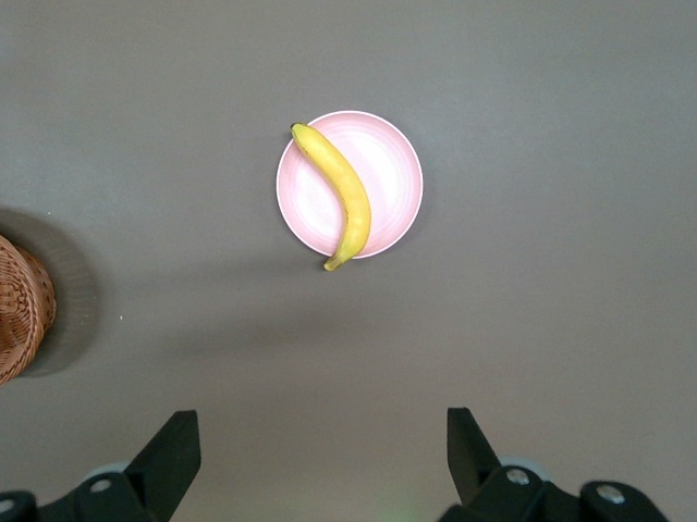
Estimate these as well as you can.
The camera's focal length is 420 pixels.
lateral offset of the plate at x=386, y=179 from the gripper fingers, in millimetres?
Right: 62 millimeters.
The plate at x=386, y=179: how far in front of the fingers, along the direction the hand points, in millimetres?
Around 427 millimeters.
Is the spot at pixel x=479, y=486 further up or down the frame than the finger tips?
Down.
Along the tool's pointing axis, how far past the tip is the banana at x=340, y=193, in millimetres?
Around 395 millimeters.
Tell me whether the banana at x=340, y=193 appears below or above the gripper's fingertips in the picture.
Above.
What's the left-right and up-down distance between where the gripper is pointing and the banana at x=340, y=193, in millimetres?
Right: 0 millimeters / up: 105 millimeters.
